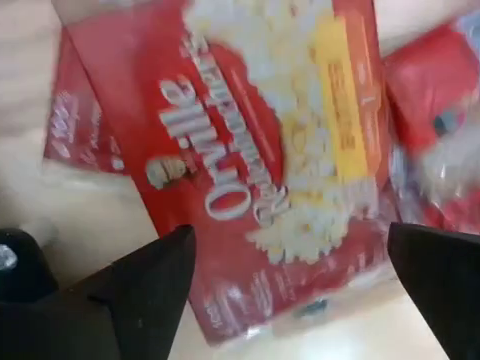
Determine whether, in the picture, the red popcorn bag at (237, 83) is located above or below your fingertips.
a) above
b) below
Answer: a
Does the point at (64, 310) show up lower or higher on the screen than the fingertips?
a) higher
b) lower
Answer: b
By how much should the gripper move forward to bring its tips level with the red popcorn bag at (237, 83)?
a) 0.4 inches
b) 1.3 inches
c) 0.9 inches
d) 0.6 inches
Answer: b
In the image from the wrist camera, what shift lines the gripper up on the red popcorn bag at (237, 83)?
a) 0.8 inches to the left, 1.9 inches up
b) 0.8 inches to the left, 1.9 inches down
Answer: a
